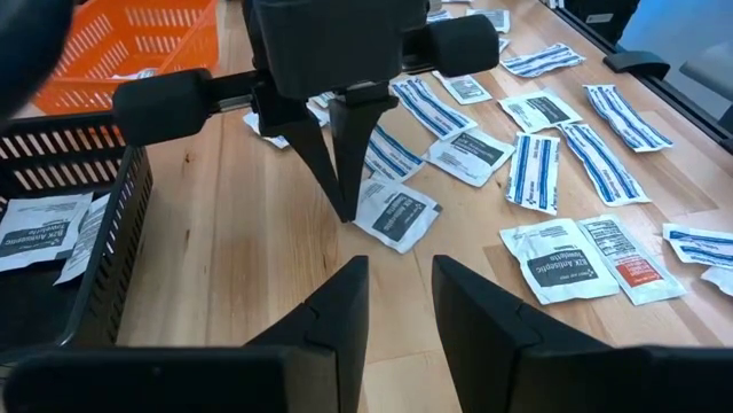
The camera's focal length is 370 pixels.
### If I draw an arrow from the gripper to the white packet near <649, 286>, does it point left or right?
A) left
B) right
B)

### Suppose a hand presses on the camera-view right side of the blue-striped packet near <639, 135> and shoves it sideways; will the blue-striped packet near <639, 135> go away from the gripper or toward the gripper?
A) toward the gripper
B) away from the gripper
A)

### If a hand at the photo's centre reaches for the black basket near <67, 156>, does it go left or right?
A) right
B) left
B)

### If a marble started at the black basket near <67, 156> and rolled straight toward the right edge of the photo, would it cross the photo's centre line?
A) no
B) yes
B)

